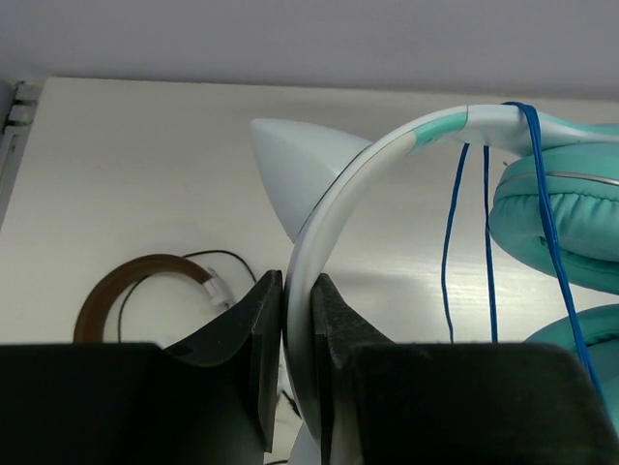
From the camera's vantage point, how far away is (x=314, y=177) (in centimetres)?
14.0

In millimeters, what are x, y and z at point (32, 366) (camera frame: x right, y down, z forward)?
(-25, 11, 33)

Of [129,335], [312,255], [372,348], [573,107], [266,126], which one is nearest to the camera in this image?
[372,348]

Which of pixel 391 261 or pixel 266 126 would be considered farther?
pixel 391 261

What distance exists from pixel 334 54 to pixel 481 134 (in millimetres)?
289

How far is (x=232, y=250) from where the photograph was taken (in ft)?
1.290

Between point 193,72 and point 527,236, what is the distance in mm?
407

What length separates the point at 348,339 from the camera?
0.269 ft

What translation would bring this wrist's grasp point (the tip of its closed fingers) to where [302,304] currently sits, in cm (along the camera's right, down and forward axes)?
(0.3, 0.6, -2.4)

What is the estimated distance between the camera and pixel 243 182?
411 millimetres

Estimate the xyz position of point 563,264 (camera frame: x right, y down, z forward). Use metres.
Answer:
(0.105, 0.011, 0.156)

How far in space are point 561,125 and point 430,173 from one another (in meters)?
0.259

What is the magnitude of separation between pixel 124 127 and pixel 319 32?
9.74 inches

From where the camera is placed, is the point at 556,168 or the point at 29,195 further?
the point at 29,195

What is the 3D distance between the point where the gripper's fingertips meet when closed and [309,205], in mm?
30

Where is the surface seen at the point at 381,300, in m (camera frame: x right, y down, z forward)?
(0.068, 0.062, 0.372)

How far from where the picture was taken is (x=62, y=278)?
0.396 metres

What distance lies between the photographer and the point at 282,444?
34.5 centimetres

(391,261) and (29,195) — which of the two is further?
(29,195)

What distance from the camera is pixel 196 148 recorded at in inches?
16.72

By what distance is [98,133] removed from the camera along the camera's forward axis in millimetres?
437

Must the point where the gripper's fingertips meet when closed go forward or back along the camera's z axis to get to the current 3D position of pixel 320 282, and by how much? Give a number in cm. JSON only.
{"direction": "back", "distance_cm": 2.0}

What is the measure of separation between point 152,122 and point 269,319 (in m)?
0.408

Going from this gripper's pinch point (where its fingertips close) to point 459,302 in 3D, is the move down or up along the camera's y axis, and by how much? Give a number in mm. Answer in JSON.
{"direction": "down", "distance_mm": 47}

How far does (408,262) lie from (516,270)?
0.106m

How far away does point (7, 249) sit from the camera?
40.7 centimetres

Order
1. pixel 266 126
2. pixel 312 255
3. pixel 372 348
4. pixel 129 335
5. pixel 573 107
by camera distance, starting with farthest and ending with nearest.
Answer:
pixel 573 107 → pixel 129 335 → pixel 266 126 → pixel 312 255 → pixel 372 348
